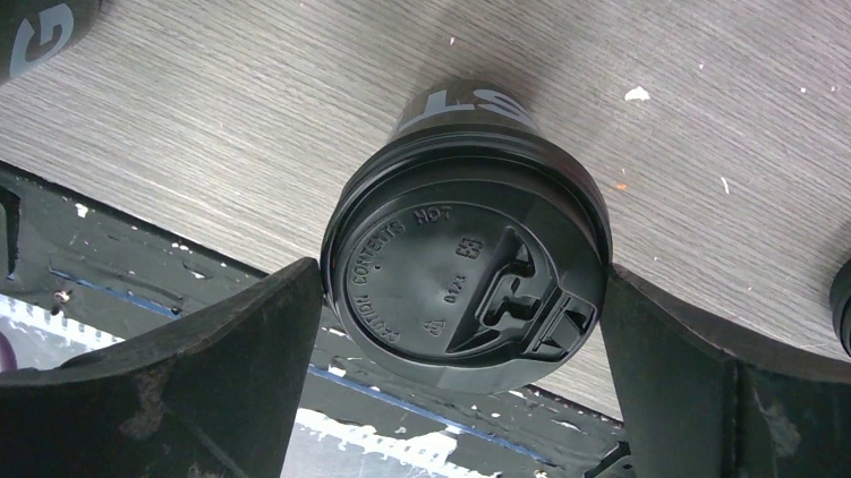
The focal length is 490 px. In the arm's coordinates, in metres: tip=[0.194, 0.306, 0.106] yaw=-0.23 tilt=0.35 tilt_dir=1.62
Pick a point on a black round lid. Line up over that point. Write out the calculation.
Black round lid: at (468, 279)
Where the gripper would land: (457, 271)
Offset right in the image ≈ 0.004 m
Offset up in the image ≈ 0.006 m
Image right, in the arm's axes = (cos(yaw), sin(yaw)) = (cos(-0.23), sin(-0.23)) = (0.974, -0.228)
Image up, in the arm's axes = (-sin(yaw), cos(yaw)) = (0.228, 0.974)
Move = offset right × image right + offset up × image up = 0.004 × (0.974, -0.228) + 0.006 × (0.228, 0.974) = (0.005, 0.005) m
Goal = tip + move = (0.194, 0.306) + (0.005, 0.005) = (0.199, 0.311) m
Length of the move = √(0.005² + 0.005²) = 0.007 m
Lined up already (within 0.02 m)? 0.007 < 0.02, so yes
